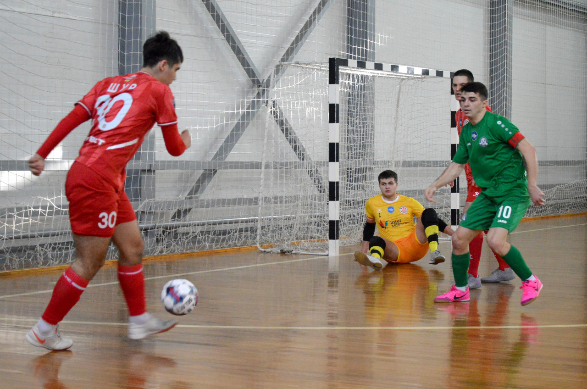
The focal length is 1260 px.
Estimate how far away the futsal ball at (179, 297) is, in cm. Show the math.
Edge pixels: (160, 297), (198, 297)
Actual span ≈ 18.2 cm
Span in the image = 198 - 160 = 38 px
Distance = focal length · actual span / span in the image = 1260 · 18.2 / 38 = 603.5 cm
